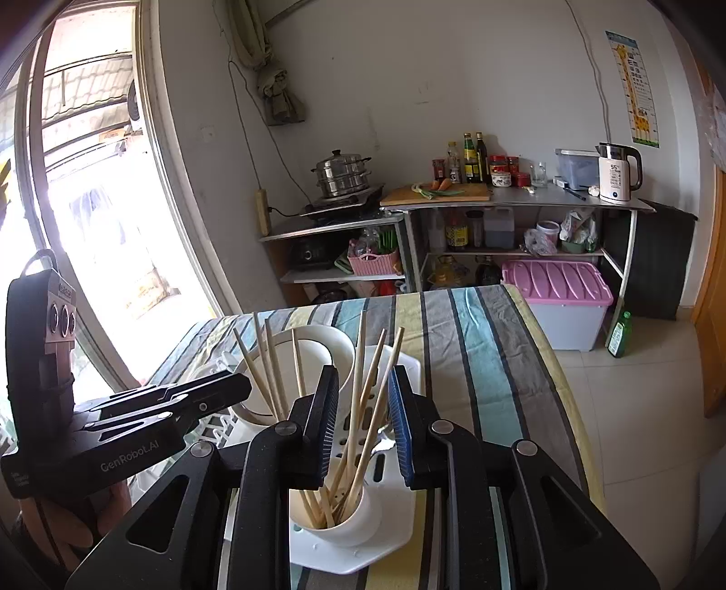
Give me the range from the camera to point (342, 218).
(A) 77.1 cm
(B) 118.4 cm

B

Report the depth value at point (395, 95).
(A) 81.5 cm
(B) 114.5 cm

B

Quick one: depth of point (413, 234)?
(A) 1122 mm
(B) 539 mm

A

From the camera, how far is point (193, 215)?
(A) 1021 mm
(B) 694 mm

A

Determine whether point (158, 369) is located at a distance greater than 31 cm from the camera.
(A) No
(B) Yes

B

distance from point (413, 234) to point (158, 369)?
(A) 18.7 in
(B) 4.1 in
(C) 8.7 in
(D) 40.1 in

D

